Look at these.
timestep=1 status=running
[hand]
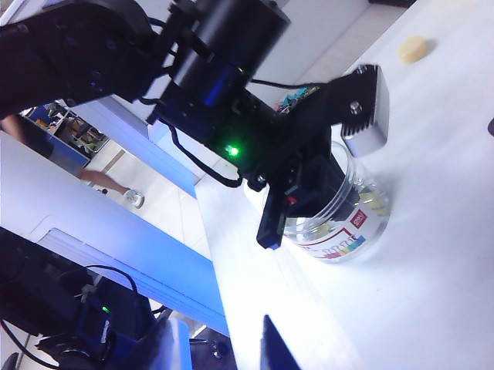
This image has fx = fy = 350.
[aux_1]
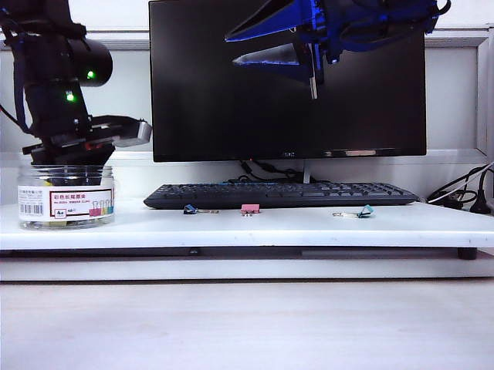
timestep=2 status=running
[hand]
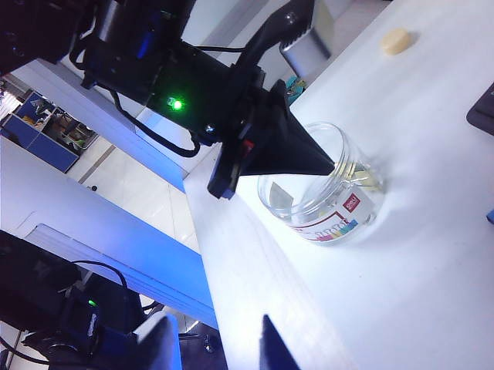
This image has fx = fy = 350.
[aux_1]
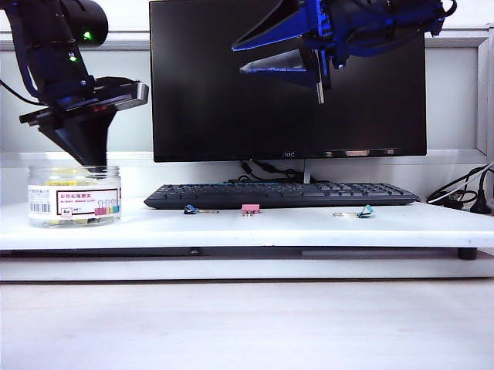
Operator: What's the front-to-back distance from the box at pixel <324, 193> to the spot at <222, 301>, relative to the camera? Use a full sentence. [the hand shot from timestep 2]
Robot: The additional distance from the camera to the spot at <222, 301>, beyond the box at pixel <324, 193>, is 18.5 cm.
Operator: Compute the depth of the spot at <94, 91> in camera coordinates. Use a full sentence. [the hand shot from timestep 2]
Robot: The spot at <94, 91> appears at a camera distance of 65.2 cm.
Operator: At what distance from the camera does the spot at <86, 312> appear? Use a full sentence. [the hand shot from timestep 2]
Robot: The camera sees the spot at <86, 312> at a depth of 46.8 cm.
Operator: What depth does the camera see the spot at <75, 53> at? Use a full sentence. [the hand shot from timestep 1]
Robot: Along the camera's viewing axis, the spot at <75, 53> is 22.8 cm out.
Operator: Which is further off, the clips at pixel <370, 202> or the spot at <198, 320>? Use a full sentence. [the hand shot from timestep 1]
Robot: Ranking the clips at pixel <370, 202> and the spot at <198, 320> by depth, the farther comes out as the spot at <198, 320>.
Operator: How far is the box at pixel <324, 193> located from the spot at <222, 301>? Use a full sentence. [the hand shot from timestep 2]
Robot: The 3D distance between the box at pixel <324, 193> and the spot at <222, 301> comes to 25.9 cm.
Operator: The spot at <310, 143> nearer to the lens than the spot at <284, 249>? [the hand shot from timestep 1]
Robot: Yep
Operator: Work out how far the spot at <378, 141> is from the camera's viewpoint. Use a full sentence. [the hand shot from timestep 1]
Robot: By my estimate, the spot at <378, 141> is 22.0 cm from the camera.
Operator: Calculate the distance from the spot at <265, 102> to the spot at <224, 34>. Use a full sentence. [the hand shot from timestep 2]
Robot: The spot at <224, 34> lies at a distance from the spot at <265, 102> of about 48.2 cm.
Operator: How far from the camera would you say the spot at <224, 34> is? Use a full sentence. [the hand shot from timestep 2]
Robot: The distance between the lens and the spot at <224, 34> is 67.8 cm.
